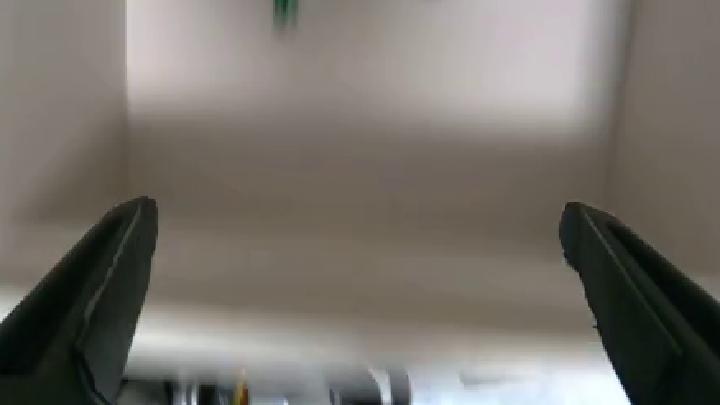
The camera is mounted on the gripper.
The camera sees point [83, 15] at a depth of 0.323 meters.
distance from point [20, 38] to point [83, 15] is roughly 0.060 meters
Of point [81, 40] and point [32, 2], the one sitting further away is point [81, 40].
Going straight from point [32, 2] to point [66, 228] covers 0.126 meters.
